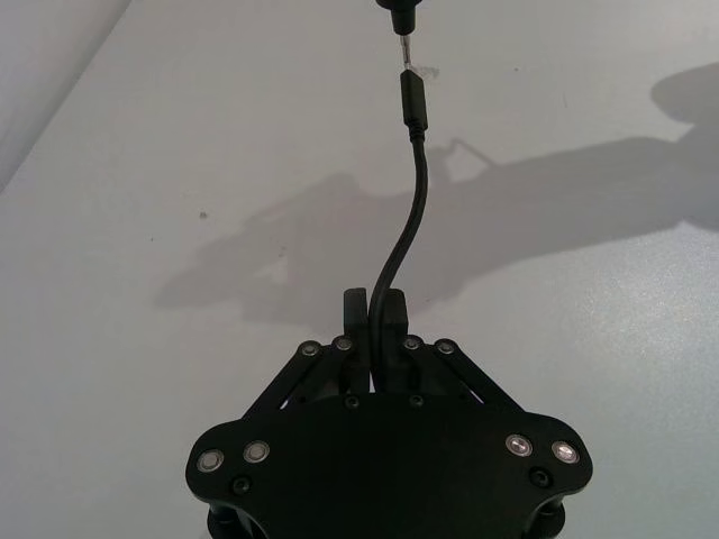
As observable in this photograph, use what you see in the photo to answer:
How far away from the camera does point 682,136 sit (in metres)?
0.284

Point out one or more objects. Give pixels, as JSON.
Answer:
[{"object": "data cable", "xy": [411, 213]}]

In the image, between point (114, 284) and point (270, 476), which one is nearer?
point (270, 476)

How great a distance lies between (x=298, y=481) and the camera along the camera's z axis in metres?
0.100

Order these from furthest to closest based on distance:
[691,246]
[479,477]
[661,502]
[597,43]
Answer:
[597,43] > [691,246] > [661,502] > [479,477]

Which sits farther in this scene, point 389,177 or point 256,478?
point 389,177

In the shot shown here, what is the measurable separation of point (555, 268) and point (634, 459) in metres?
0.103

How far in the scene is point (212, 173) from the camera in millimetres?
328

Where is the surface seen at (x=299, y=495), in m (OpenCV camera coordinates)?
(-0.013, 0.049, 0.097)

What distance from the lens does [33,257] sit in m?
0.319

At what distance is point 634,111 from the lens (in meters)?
0.299

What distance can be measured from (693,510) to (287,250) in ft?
0.803

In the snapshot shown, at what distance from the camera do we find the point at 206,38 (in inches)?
16.29

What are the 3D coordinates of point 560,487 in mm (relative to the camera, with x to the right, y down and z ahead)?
(45, 49, 99)

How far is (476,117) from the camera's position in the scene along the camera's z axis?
0.315 meters

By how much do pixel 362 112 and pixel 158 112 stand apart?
0.583 feet

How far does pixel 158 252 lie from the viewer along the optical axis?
0.989 feet

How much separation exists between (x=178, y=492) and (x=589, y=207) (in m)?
0.286
